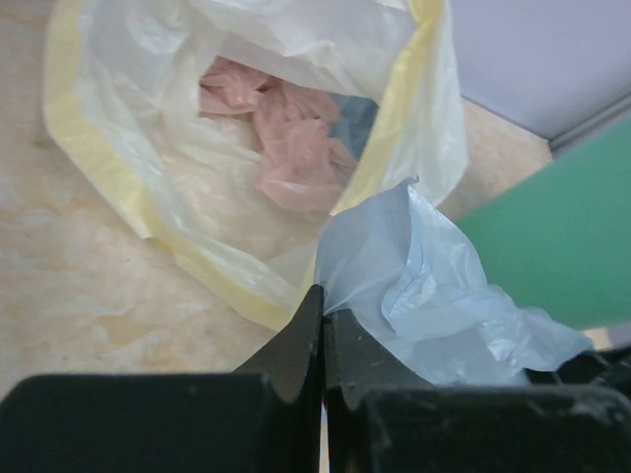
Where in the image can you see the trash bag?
(418, 291)

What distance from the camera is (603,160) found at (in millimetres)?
431

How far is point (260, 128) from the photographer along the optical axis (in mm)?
467

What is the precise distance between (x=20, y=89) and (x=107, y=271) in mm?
177

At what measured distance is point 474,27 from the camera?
0.71 metres

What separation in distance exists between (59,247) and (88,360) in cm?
9.2

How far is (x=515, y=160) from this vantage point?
81.3 centimetres

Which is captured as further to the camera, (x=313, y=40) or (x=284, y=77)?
(x=284, y=77)

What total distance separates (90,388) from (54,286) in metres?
0.36

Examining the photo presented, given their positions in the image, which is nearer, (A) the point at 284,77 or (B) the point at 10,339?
(B) the point at 10,339

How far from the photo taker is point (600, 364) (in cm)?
34.9

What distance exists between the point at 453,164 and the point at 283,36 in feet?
0.59

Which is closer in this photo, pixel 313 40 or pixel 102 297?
pixel 102 297

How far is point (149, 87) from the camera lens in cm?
37.6

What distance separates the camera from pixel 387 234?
0.16 metres

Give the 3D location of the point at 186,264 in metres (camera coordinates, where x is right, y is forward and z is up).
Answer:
(-0.108, 0.378, -0.023)

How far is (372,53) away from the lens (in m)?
0.41

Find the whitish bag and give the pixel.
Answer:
(148, 125)

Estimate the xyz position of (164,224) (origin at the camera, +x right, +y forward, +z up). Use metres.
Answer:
(-0.118, 0.355, 0.010)
